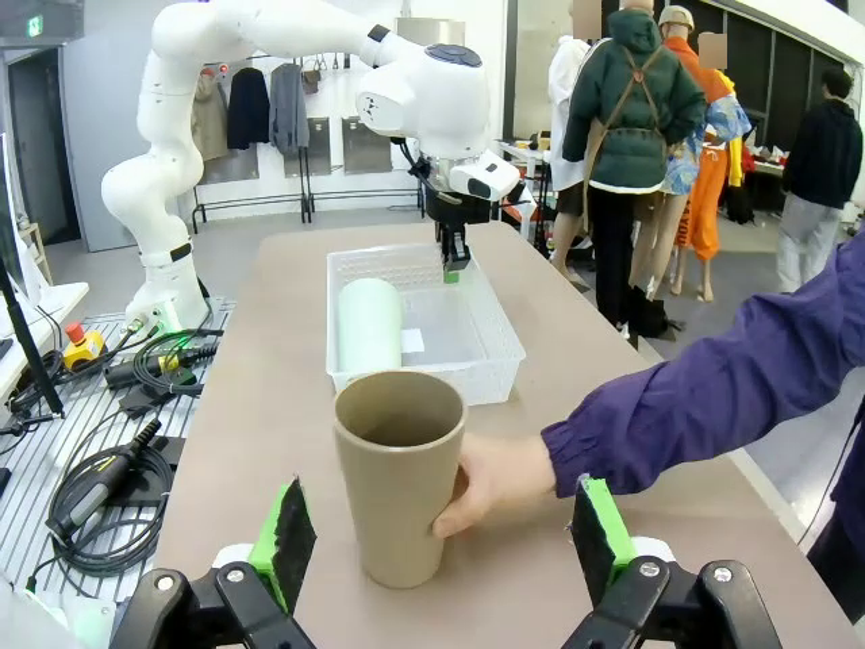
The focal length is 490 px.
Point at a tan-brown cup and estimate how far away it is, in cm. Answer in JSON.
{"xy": [400, 492], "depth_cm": 29.5}
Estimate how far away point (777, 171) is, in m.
3.896
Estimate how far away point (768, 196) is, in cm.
442.9
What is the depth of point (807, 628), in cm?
28.2
